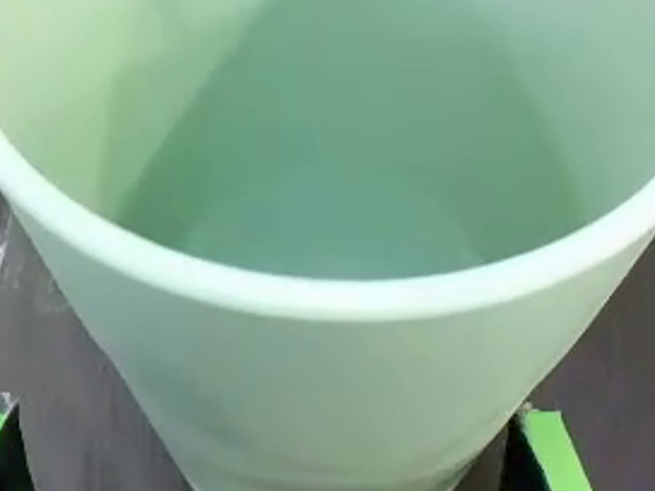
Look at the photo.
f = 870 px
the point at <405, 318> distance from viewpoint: 6.8 cm
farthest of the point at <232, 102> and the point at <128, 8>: The point at <232, 102>
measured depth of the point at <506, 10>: 12.5 cm
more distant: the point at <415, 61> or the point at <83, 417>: The point at <83, 417>
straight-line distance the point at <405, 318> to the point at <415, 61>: 8.0 cm
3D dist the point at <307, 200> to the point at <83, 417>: 10.6 cm
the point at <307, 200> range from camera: 16.1 cm
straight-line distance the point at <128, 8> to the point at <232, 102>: 2.8 cm
